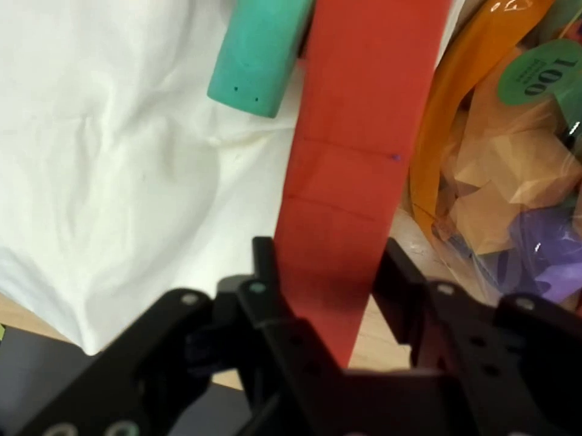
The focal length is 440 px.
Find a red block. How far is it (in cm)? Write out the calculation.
Pixel: (373, 67)
Edge pixels: (290, 158), (403, 185)
Span in the image = sqrt((403 - 290)**2 + (185 - 158)**2) = 116 px
Actual span ~ 3.7 cm
Distance = focal length * actual span / span in the image = 440 * 3.7 / 116 = 14.0 cm
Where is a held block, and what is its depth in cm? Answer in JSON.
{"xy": [333, 248], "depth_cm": 15.2}
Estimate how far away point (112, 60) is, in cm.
27.2
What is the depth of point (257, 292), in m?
0.12
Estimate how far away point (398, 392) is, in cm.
8.9
